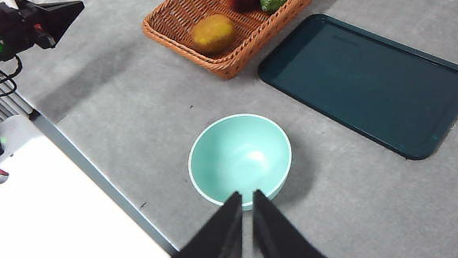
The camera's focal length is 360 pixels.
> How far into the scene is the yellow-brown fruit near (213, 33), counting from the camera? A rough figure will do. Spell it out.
twenty-one inches
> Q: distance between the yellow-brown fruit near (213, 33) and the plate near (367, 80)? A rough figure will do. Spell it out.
nine inches
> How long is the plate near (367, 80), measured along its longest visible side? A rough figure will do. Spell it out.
eleven inches
